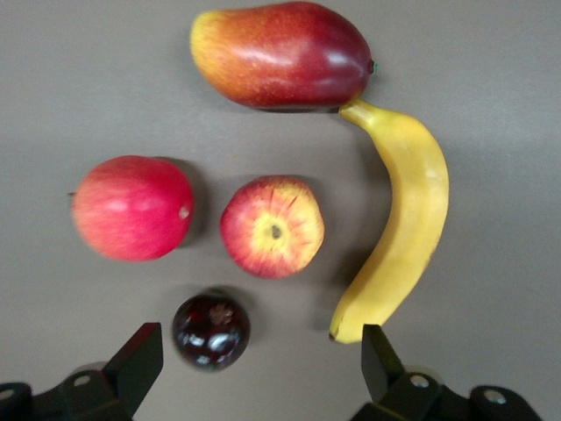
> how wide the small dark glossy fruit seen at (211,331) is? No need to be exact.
That'd be about 59 millimeters.
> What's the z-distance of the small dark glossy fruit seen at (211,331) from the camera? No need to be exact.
Its depth is about 249 millimeters.
